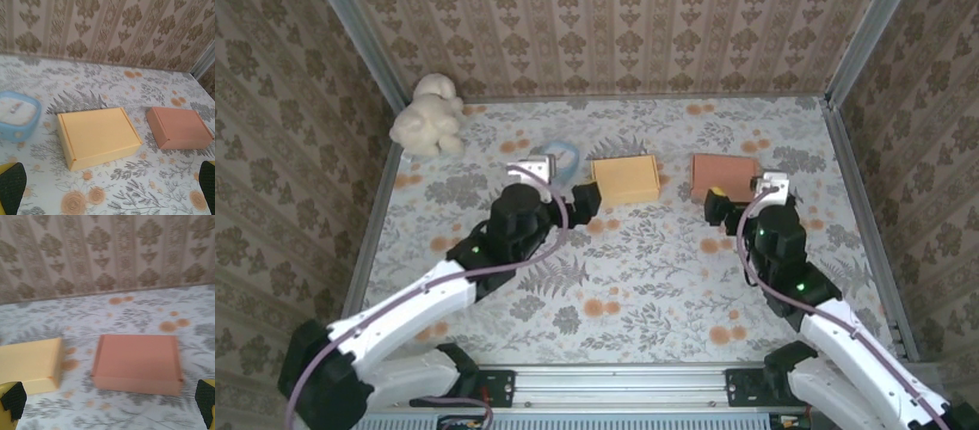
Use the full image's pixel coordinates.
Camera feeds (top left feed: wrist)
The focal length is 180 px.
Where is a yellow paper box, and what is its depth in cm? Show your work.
Location: (97, 136)
Opposite edges: (92, 110), (106, 162)
Size in pixels = √((106 − 92)² + (162 − 110)²) = 54 px
True size ≈ 10.8 cm
Depth = focal length × true size / size in pixels = 180 × 10.8 / 54 = 36.0 cm
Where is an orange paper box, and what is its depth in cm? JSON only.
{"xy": [179, 128], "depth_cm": 44.5}
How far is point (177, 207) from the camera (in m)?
0.346
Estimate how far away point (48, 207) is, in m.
0.275
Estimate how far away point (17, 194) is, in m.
0.087
